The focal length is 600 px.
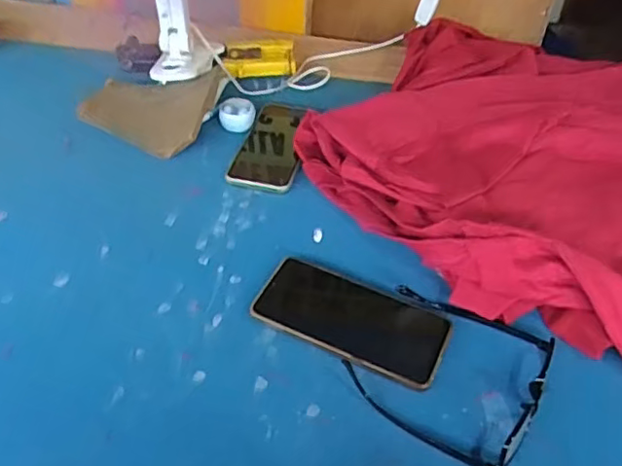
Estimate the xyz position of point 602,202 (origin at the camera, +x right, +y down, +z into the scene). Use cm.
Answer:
(30.2, -3.1, 62.0)

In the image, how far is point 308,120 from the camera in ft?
2.32

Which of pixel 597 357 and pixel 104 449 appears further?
pixel 597 357

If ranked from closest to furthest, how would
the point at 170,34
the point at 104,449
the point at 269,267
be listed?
the point at 104,449 → the point at 269,267 → the point at 170,34

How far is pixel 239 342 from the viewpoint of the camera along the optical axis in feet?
1.75

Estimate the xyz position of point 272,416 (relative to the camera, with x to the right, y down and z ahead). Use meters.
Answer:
(-0.032, 0.150, 0.485)

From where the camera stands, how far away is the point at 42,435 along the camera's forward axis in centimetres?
47.3

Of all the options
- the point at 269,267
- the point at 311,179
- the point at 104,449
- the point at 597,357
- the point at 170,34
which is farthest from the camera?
the point at 170,34

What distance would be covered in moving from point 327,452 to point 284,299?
0.15 metres

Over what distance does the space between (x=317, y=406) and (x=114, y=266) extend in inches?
9.97

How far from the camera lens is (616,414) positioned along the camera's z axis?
48.0 cm

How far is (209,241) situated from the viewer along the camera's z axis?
621 mm

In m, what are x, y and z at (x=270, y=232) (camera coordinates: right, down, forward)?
(-0.043, -0.001, 0.634)

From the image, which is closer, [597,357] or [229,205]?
[597,357]

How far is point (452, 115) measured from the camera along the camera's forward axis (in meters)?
0.70

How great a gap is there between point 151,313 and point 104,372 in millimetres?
68

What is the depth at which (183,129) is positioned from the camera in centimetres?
71.8

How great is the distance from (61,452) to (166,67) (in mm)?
479

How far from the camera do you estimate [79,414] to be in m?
0.49

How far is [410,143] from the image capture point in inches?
26.62

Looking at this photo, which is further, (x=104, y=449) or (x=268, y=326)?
(x=268, y=326)

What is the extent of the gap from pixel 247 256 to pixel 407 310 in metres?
0.17

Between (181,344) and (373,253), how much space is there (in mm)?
211
